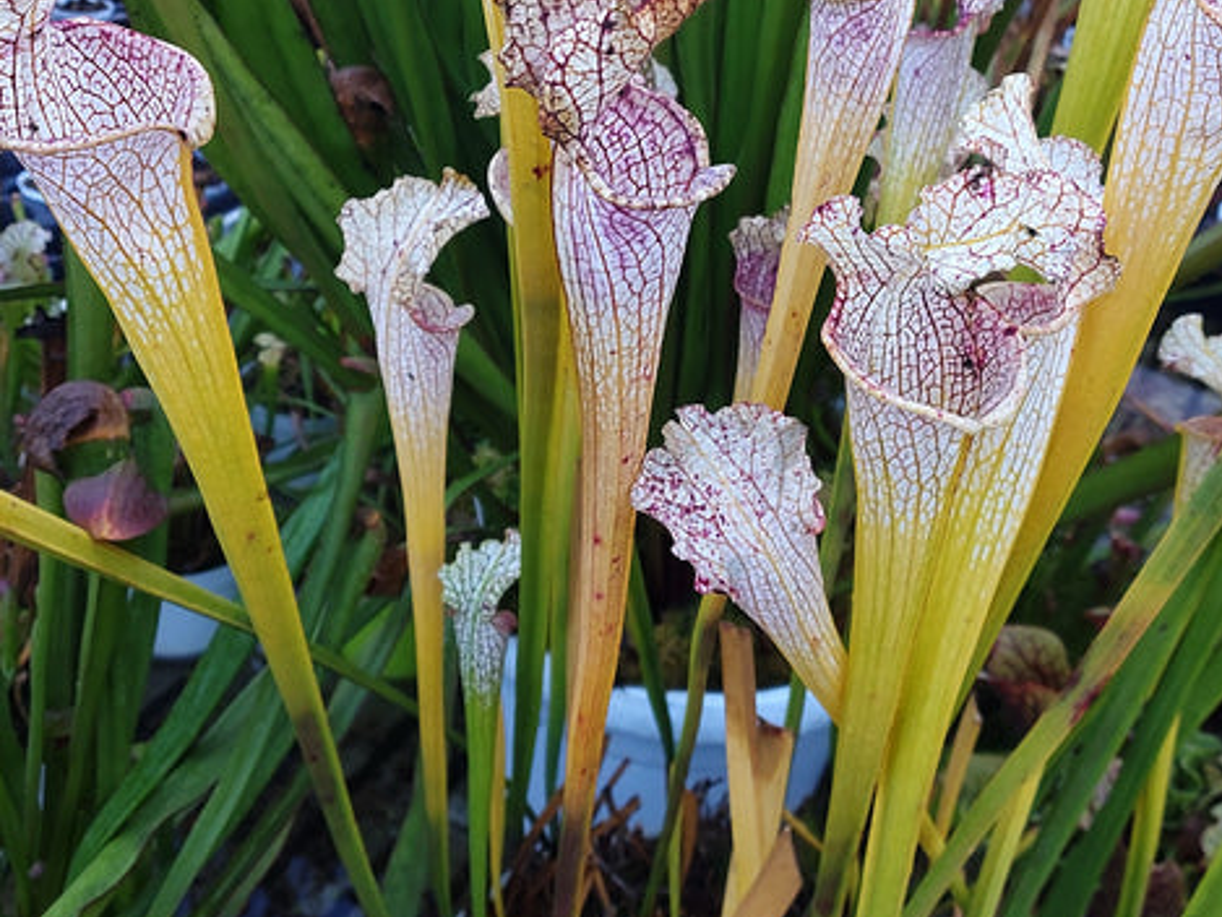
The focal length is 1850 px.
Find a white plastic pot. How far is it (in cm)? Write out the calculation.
Location: (707, 754)
Endpoints: (509, 733), (827, 748)
Apparent size = √((827 - 509)² + (748 - 733)²) = 318 px
Actual size ≈ 16.2 cm
Distance from the camera = focal length · actual size / apparent size = 1850 · 16.2 / 318 = 94.2 cm
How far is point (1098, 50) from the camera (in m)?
0.619
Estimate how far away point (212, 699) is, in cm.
77.9
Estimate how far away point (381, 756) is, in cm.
112.4
